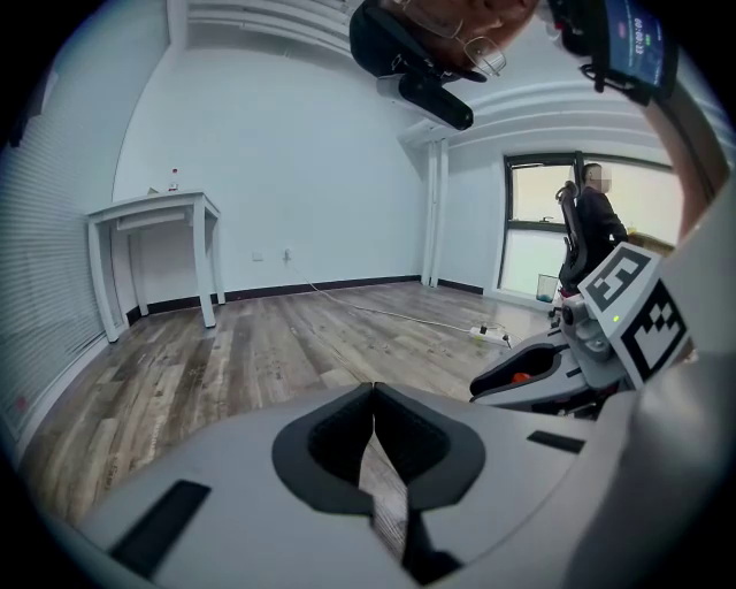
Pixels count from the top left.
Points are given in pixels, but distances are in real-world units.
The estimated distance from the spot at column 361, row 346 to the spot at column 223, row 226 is 135.1 centimeters.
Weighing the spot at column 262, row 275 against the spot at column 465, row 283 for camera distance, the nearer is the spot at column 262, row 275.
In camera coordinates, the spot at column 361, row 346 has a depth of 70.2 centimeters.
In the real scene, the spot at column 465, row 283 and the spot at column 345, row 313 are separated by 159.2 centimeters, point to point.
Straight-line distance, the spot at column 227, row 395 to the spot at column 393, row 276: 197.1 centimeters.
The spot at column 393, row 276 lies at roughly 214.4 centimeters from the camera.
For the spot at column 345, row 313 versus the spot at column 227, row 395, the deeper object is the spot at column 345, row 313.
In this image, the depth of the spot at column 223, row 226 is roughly 103.6 centimeters.
